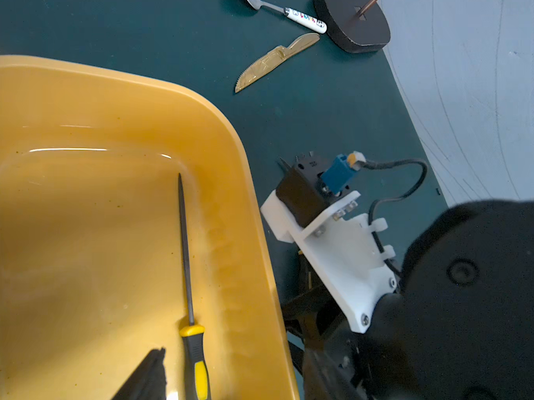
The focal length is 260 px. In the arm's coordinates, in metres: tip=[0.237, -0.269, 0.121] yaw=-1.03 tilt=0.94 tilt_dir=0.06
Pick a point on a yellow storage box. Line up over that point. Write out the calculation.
Yellow storage box: at (69, 79)
Spot straight below the gripper: (156, 342)
Error right in the image ~ -0.075 m
Error up in the image ~ 0.129 m
Image right, in the arm's axes = (cos(yaw), sin(yaw)) = (cos(-1.03), sin(-1.03)) = (0.515, -0.857)
Image up, in the arm's axes = (-sin(yaw), cos(yaw)) = (0.857, 0.515)
Move = error right * image right + error up * image up = -0.075 * (0.515, -0.857) + 0.129 * (0.857, 0.515) = (0.072, 0.131) m
Goal = tip + move = (0.237, -0.269) + (0.072, 0.131) = (0.309, -0.138) m
Length of the move = sqrt(0.072**2 + 0.131**2) = 0.149 m
Lined up already (within 0.02 m)? 0.149 >= 0.02, so no
